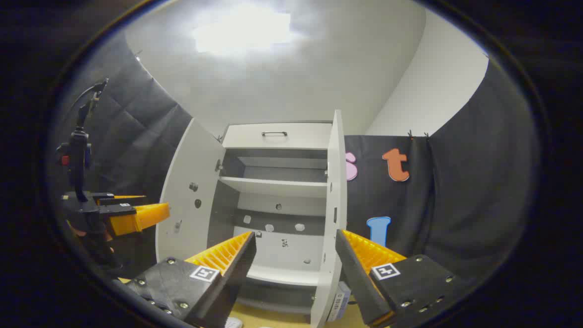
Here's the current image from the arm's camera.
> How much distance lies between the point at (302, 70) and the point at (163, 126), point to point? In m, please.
1.639
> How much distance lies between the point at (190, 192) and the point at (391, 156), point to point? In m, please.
1.200
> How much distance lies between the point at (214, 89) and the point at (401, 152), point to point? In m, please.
2.425
